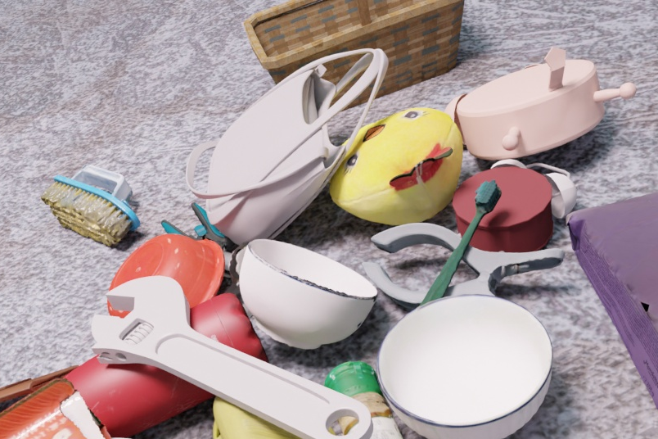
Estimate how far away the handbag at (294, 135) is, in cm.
74.2
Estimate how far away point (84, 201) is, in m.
0.820
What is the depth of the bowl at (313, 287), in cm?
61.8
